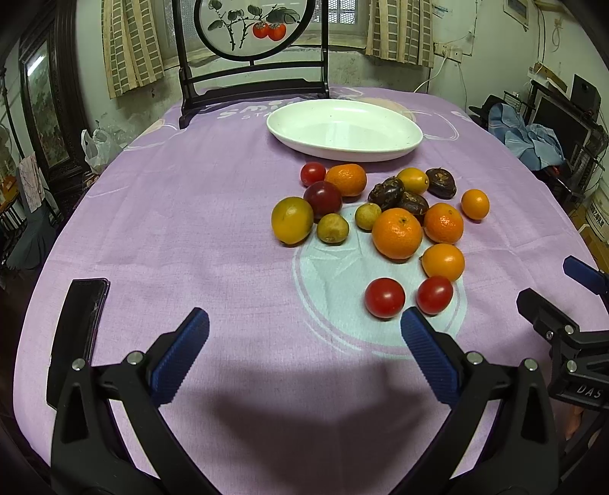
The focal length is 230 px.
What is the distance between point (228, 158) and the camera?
320 mm

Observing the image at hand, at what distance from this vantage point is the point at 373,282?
0.162m

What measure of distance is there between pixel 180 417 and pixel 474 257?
296mm

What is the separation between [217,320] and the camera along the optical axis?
6.48 inches

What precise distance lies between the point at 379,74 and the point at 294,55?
0.438 m

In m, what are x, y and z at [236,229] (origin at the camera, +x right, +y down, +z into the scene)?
(-0.067, -0.012, 0.226)

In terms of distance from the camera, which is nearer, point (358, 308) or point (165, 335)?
point (165, 335)

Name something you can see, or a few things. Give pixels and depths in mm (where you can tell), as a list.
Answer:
- purple tablecloth [190, 229]: 227 mm
- black stand [253, 57]: 408 mm
- dark phone [78, 324]
- empty white oval plate [345, 130]: 376 mm
- dark plum [322, 196]: 214 mm

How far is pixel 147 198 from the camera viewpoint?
0.264 m

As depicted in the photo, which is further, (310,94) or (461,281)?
(310,94)

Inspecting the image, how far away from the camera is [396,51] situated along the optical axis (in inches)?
26.87

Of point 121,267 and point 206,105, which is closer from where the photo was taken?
point 121,267

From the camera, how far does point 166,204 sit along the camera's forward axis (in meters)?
0.254

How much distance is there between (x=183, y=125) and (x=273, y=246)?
446 mm

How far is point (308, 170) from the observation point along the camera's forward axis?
0.837 feet

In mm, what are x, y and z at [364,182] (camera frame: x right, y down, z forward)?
(64, -63, 238)

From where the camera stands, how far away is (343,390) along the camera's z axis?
13.0cm

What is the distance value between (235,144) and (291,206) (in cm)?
22.5
